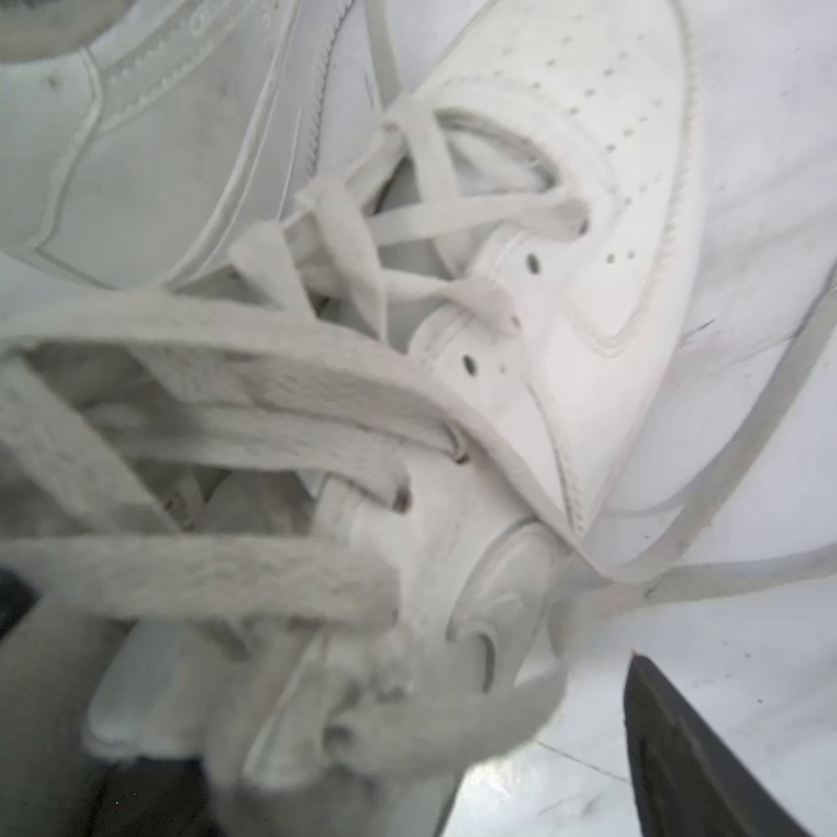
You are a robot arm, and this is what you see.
**How far must the jaws travel forward to reach the level of the white laced shoe @ x=492, y=344 (cm)?**
Looking down the gripper's axis, the fingertips are behind the white laced shoe @ x=492, y=344 by 2.3 cm.

**The white laced shoe @ x=492, y=344 is the target. How far do I shift sideways and vertically to align (cm)?**
To face the white laced shoe @ x=492, y=344 head-on, the hand should translate 0.5 cm right and 6.0 cm up.

